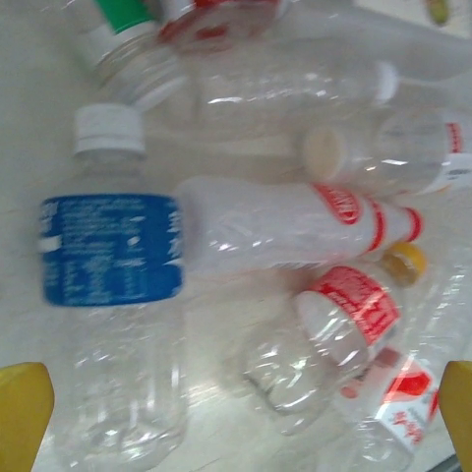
Query: To lose sight of the bottle seen at <415, 149> as quickly as possible by panning, which way should the camera go, left or right?
1: left
2: right
Result: 1
Query: Cutting the print down the middle and keeping only the left piece, would you still have most of the bottle seen at <415, 149>?
1: no
2: yes
Result: 1
